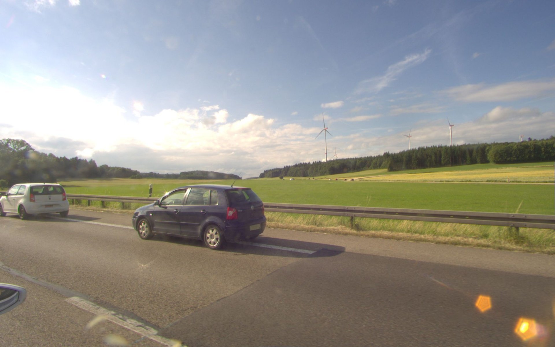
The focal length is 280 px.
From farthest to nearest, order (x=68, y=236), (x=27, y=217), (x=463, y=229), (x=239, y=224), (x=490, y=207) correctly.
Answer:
(x=490, y=207)
(x=27, y=217)
(x=463, y=229)
(x=68, y=236)
(x=239, y=224)

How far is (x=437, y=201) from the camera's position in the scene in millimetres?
39404

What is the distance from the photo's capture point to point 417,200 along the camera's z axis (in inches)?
1611

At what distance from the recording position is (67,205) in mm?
12645

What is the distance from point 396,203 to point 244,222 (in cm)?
3505

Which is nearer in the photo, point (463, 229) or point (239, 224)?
point (239, 224)

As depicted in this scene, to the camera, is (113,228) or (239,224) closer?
(239,224)

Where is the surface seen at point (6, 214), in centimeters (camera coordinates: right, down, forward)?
(-1237, 157, 1292)

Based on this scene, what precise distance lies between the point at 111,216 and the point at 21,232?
3939mm

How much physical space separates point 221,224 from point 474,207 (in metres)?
33.1

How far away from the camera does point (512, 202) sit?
1360 inches

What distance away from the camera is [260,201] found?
721 cm

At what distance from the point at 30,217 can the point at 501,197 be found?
2053 inches

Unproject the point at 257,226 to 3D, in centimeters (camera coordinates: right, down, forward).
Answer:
(-48, 108, 668)

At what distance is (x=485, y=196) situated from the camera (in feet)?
146

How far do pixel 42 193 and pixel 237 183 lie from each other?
1010cm

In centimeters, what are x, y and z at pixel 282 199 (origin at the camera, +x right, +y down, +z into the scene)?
(81, 340, 4925)

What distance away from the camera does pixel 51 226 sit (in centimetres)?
979

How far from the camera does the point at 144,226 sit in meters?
7.67

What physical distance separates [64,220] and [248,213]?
918 centimetres

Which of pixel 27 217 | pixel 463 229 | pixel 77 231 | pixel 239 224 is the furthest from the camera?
pixel 27 217

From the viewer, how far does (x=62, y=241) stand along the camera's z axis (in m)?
7.29

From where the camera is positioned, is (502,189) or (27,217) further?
(502,189)
